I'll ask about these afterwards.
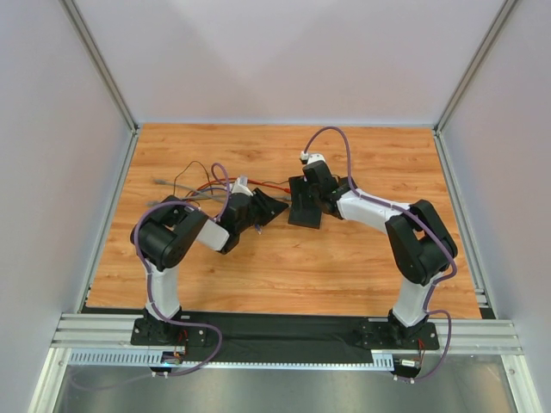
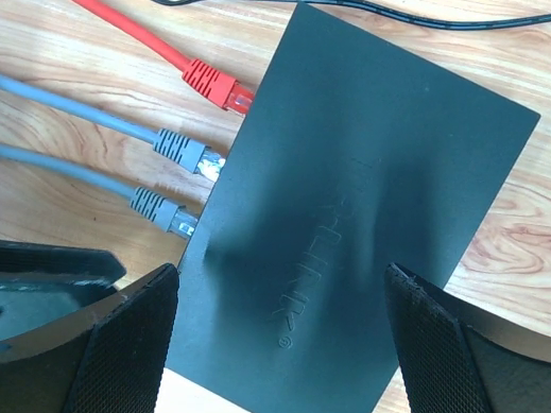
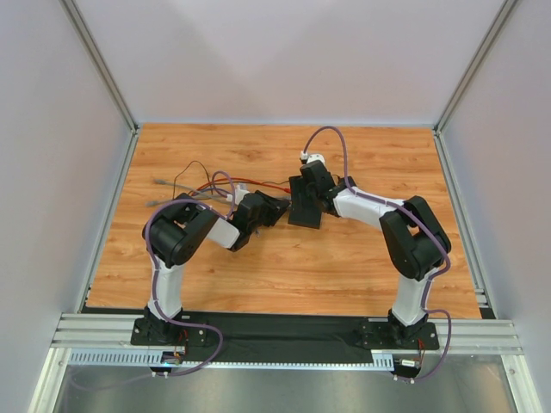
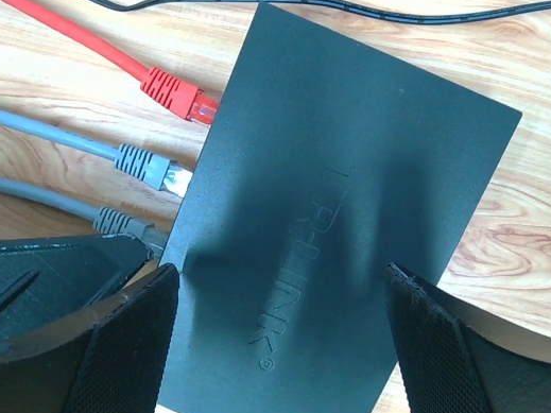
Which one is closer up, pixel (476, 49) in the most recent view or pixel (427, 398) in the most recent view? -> Pixel (427, 398) in the most recent view
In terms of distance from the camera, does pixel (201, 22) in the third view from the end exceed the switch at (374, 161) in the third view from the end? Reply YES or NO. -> YES
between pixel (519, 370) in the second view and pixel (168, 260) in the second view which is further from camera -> Pixel (168, 260) in the second view
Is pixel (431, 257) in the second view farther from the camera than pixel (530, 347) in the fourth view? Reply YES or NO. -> YES
